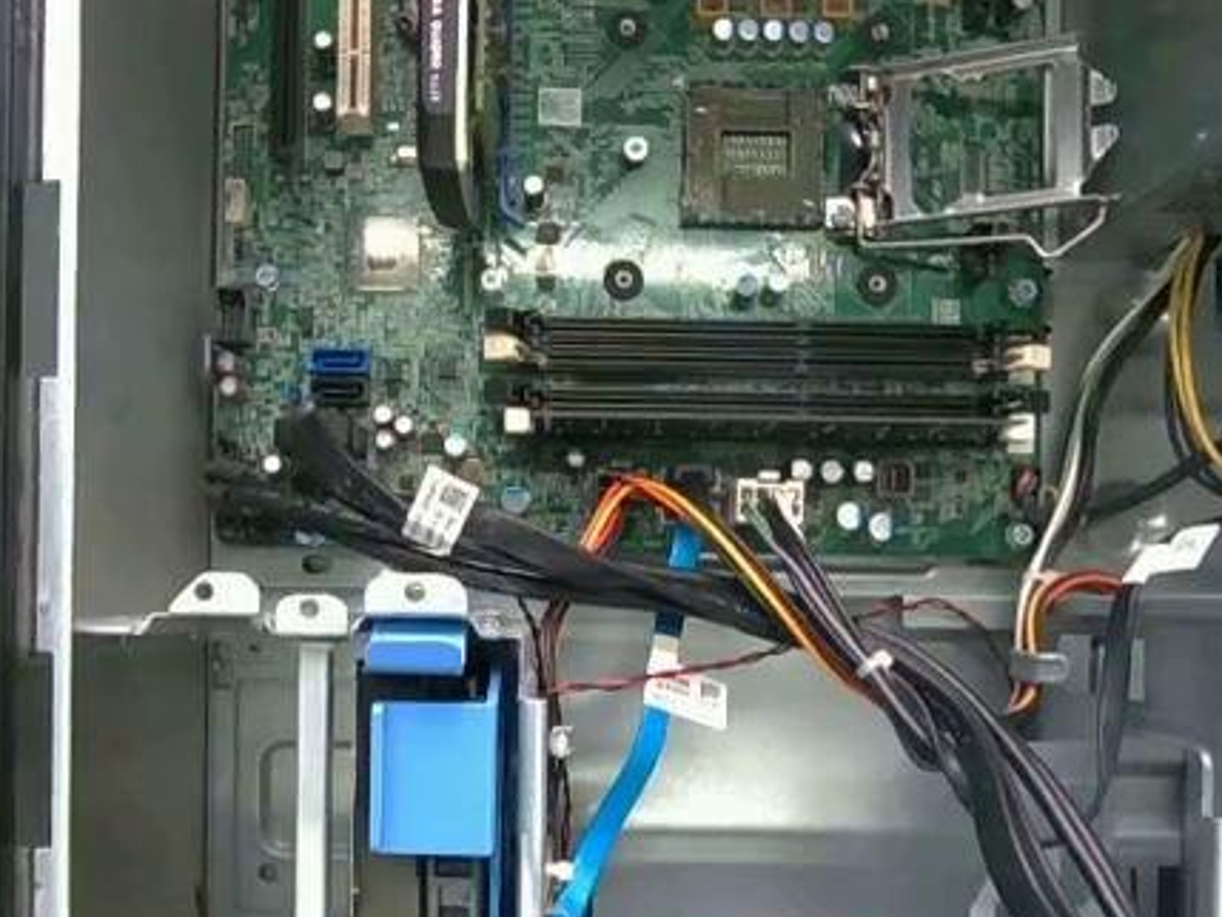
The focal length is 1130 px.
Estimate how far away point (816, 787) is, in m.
0.352
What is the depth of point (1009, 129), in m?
0.332
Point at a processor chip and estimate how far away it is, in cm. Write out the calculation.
Position in the image: (753, 140)
Edges: (685, 158), (824, 158)
Size in the image = 824 - 685 = 139 px
Real size ≈ 4.1 cm
Depth = focal length · real size / size in the image = 1130 · 4.1 / 139 = 33.3 cm
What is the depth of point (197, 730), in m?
0.337
